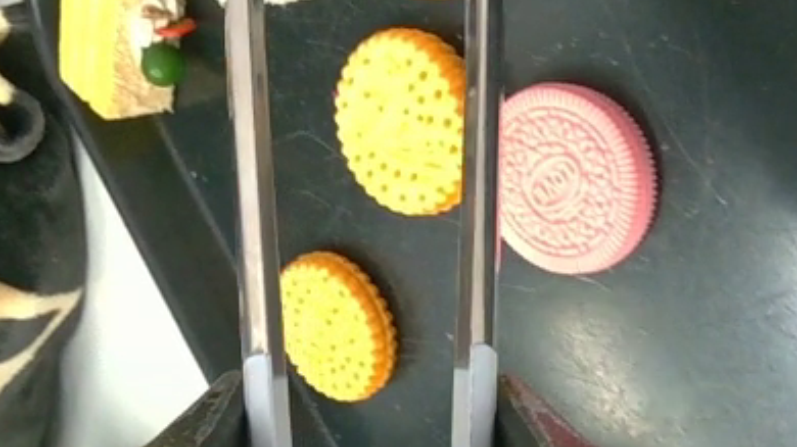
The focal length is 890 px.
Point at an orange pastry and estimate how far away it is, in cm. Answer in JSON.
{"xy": [338, 331], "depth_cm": 27.4}
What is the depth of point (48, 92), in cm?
36.3
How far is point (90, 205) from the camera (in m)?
0.392
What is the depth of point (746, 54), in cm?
17.1
